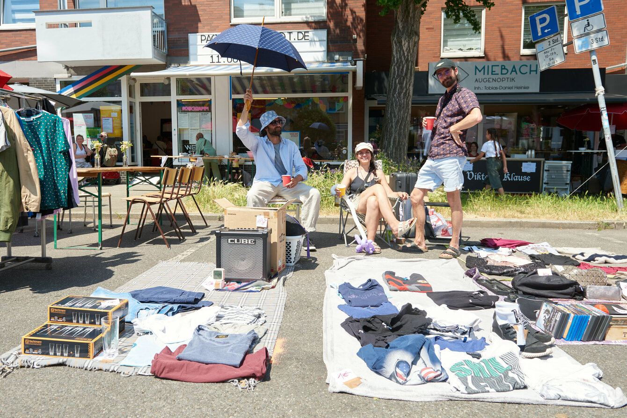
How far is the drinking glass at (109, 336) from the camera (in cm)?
298.8
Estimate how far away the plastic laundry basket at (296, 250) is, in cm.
517.2
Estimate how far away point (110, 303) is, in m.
3.208
